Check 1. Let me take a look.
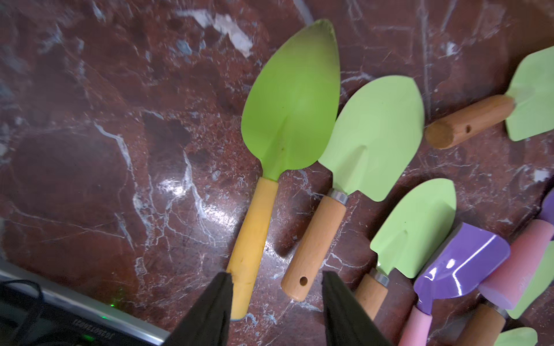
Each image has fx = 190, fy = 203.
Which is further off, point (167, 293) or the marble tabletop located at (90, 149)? Point (167, 293) is deeper.
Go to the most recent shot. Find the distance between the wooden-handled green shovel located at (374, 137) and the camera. It's 6.7 in away.
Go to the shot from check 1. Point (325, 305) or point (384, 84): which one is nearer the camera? Point (325, 305) is closer to the camera.
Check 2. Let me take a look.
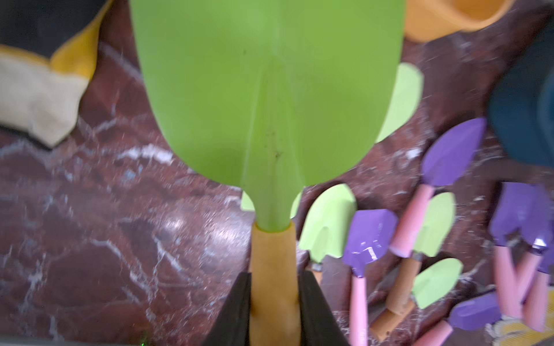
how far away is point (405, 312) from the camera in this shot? Somewhere near 11.9 in.
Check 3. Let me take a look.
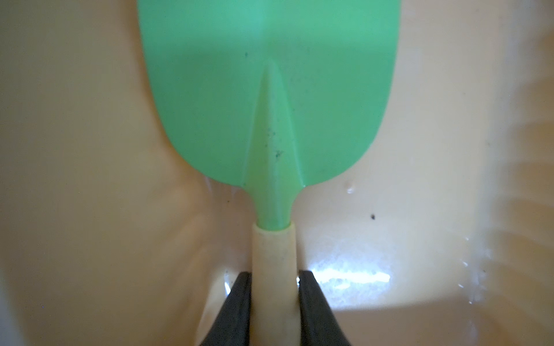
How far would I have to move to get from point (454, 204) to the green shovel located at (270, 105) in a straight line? 3.7 in or so.
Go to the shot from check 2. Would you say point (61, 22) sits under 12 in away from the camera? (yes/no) yes
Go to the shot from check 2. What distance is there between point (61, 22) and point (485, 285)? They're about 26.9 in apart.
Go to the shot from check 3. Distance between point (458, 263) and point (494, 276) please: That's roughly 0.5 in.
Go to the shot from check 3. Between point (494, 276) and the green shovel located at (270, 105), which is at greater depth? Point (494, 276) lies farther out.
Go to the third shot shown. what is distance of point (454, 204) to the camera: Estimated at 3.5 in.
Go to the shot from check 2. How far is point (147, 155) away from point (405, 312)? About 16.5 in.
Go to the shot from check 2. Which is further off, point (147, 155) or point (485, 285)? That's point (485, 285).
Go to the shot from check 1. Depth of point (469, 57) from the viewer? That's 6.7 in.
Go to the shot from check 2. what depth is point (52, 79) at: 7.1 in.
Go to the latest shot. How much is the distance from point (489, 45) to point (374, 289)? Around 4.4 in.
